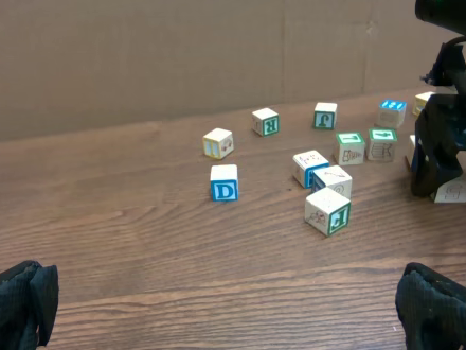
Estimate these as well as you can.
If the blue-faced cube at [310, 160] and the animal-picture cube at [218, 139] swapped places, which way would the animal-picture cube at [218, 139] have to move across the image, left or right? Answer: right
Suppose a gust pushed the animal-picture cube at [218, 139] leftward in the camera's view. Would that bring it nearer to the blue-faced cube at [310, 160] side to side? Answer: no
In standard image coordinates, where y grows downward, which of the animal-picture cube at [218, 139] or the letter cube at [326, 205] has the larger y value? Answer: the letter cube
If you push the letter cube at [326, 205] sideways from its left side, as seen from the camera, does it move away from the gripper or toward the gripper? Answer: away from the gripper
After mirroring the image left-to-right, which would appear higher, the animal-picture cube at [218, 139] or the letter cube at [326, 205]? Answer: the animal-picture cube
